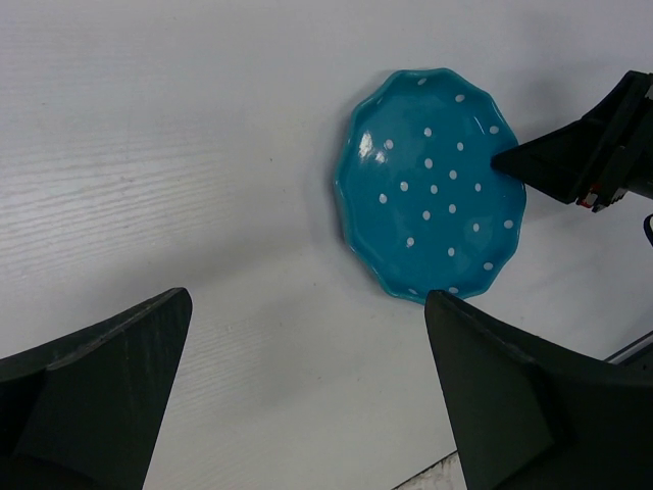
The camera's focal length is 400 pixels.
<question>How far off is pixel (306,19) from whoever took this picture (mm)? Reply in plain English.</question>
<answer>The camera sees pixel (306,19) at a depth of 297 millimetres.</answer>
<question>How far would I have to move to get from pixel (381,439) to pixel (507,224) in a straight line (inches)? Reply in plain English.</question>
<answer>Pixel (381,439) and pixel (507,224) are 8.7 inches apart.</answer>
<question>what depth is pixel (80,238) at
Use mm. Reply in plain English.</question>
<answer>The camera is separated from pixel (80,238) by 240 millimetres.</answer>
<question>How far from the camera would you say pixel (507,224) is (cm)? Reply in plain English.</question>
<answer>The z-distance from the camera to pixel (507,224) is 36.5 centimetres.</answer>
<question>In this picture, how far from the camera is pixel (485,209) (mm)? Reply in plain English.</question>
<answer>Pixel (485,209) sits 361 millimetres from the camera.</answer>
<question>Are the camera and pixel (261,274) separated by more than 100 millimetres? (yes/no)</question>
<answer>Yes.</answer>
